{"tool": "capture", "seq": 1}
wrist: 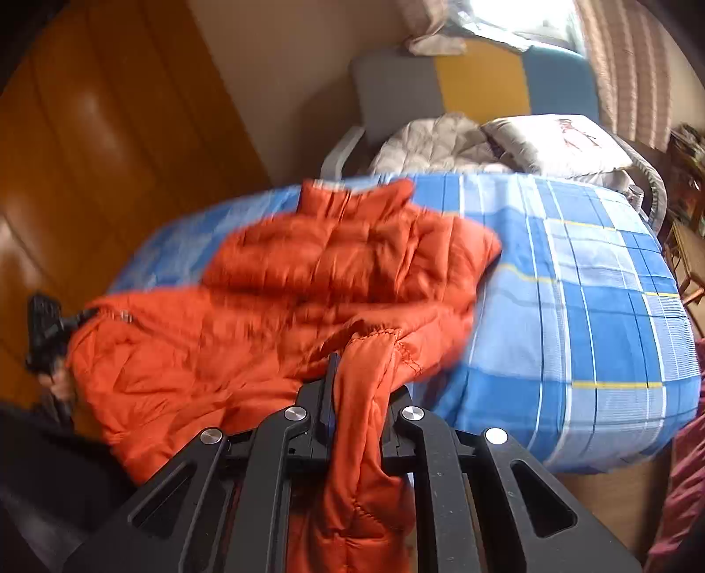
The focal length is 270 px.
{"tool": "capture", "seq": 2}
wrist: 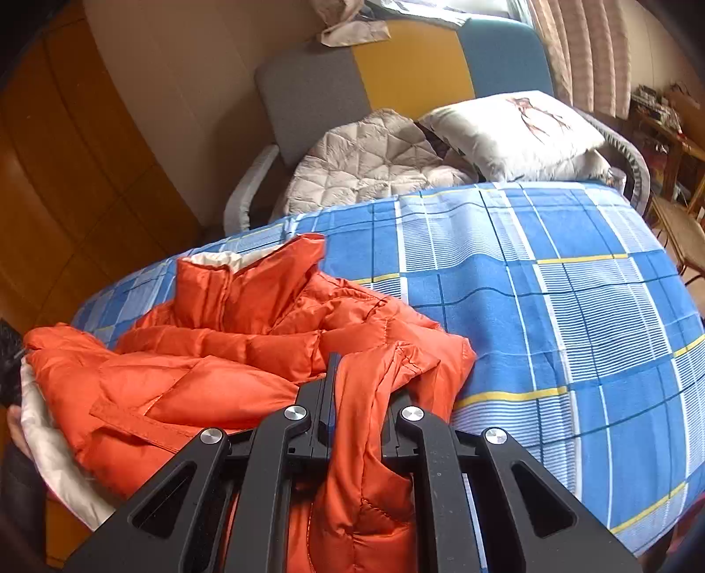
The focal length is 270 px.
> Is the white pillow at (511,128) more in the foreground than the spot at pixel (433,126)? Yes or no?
Yes
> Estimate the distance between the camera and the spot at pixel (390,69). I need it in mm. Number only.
678
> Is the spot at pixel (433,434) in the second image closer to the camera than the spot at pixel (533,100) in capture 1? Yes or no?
Yes
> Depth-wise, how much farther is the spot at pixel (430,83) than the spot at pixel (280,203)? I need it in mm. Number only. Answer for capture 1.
179
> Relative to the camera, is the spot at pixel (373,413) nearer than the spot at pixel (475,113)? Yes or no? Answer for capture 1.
Yes
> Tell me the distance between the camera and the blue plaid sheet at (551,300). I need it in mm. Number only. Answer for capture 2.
231
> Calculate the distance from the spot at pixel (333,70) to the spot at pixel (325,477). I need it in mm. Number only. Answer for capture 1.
1643
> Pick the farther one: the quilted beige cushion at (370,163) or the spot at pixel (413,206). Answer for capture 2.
quilted beige cushion at (370,163)
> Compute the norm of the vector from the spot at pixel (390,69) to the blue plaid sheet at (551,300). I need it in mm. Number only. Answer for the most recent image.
883
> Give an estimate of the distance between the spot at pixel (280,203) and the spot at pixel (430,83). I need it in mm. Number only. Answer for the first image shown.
812
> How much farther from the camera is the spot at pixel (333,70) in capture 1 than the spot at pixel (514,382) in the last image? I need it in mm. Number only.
914
